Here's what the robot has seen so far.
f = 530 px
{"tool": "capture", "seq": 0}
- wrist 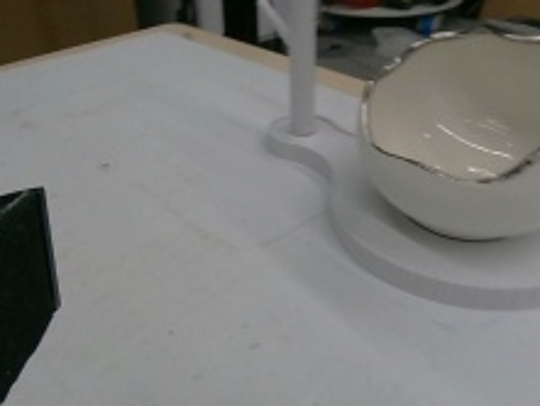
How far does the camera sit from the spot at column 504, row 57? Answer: 31.7 centimetres
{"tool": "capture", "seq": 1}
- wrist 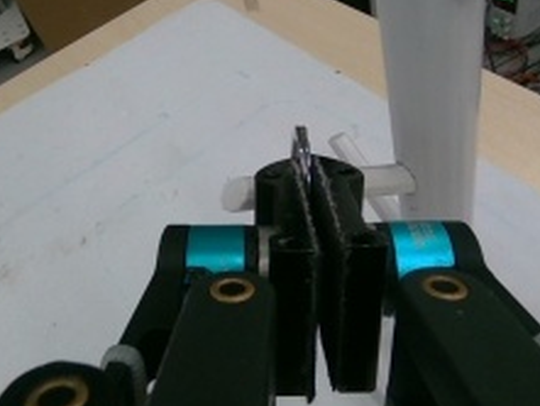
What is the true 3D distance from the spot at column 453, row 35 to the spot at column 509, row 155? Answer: 23.8 centimetres
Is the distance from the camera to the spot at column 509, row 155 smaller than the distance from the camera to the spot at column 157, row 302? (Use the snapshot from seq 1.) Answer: No
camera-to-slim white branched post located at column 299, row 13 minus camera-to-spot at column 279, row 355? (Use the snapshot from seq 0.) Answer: 11.8 centimetres
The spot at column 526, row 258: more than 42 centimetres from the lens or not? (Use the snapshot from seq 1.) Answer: No
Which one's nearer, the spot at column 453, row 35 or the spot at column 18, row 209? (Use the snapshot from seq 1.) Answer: The spot at column 453, row 35
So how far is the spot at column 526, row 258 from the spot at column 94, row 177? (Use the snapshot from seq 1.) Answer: 27.3 centimetres
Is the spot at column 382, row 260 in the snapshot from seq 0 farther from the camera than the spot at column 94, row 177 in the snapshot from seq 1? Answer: No
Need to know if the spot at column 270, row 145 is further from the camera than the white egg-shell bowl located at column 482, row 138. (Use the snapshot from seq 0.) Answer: Yes
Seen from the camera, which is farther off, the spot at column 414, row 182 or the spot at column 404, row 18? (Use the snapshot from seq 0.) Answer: The spot at column 404, row 18
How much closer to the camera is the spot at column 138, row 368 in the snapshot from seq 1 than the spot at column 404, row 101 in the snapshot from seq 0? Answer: 26.9 centimetres
